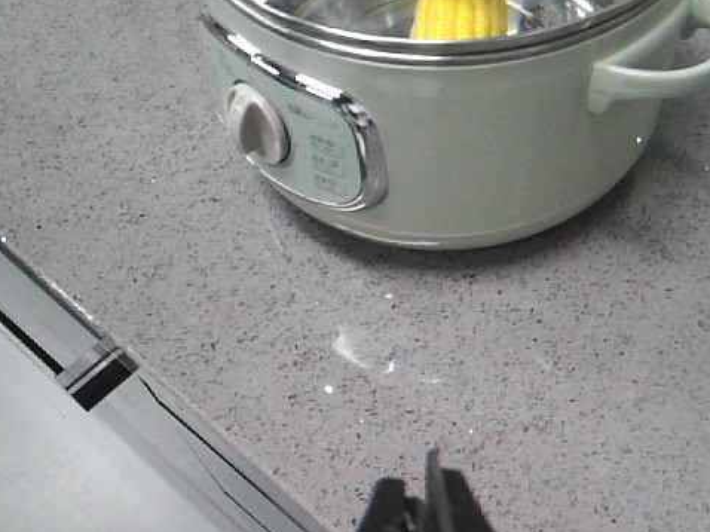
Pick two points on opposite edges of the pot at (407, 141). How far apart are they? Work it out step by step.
Physical span: about 21.2 cm
Edge pixels: (223, 121), (655, 121)
Apparent span = 655 - 223 = 432 px
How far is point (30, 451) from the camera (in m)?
1.210
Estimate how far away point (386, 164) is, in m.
0.327
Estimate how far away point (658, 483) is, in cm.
33.1
